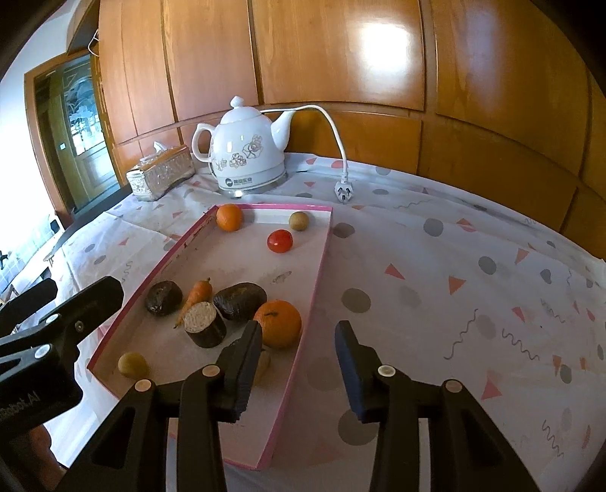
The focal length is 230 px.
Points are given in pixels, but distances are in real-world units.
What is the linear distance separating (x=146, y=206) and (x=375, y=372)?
602 millimetres

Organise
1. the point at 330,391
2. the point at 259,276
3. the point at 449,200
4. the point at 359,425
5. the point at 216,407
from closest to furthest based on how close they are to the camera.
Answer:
1. the point at 216,407
2. the point at 359,425
3. the point at 330,391
4. the point at 259,276
5. the point at 449,200

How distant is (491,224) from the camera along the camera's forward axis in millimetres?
307

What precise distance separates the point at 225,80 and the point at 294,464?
28.96 inches

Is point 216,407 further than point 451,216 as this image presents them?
No

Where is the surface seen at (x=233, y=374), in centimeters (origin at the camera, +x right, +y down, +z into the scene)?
(-2.3, 4.0, 7.6)

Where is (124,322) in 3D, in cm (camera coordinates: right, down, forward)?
(-18.3, 6.2, 19.3)

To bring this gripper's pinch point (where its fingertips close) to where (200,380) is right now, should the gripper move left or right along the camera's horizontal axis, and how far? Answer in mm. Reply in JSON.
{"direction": "left", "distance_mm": 35}

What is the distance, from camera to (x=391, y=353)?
179 mm

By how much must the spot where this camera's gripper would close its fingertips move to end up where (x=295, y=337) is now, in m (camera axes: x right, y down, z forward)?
(-0.002, 0.020, 0.047)

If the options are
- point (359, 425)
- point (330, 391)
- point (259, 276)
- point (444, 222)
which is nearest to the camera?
point (359, 425)

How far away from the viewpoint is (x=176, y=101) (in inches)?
22.17

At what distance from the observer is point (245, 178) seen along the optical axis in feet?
1.353

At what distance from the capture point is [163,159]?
487mm

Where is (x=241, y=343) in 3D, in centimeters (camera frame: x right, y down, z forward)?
(-2.4, 3.4, 9.6)

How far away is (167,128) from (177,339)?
82.3 centimetres

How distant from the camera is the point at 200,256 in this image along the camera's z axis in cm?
29.5

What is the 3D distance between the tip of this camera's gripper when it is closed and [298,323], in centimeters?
5.0

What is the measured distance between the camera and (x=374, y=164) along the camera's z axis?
44.3 centimetres

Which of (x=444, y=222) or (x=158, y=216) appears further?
(x=158, y=216)

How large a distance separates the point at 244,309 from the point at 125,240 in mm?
356

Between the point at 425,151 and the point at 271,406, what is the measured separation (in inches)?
18.90

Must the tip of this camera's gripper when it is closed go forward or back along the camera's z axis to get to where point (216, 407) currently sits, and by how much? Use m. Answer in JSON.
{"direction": "back", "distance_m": 0.068}

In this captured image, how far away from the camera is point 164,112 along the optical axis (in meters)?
0.617

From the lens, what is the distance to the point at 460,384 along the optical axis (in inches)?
2.49

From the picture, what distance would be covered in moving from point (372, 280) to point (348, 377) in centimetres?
17.2

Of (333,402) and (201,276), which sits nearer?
(333,402)
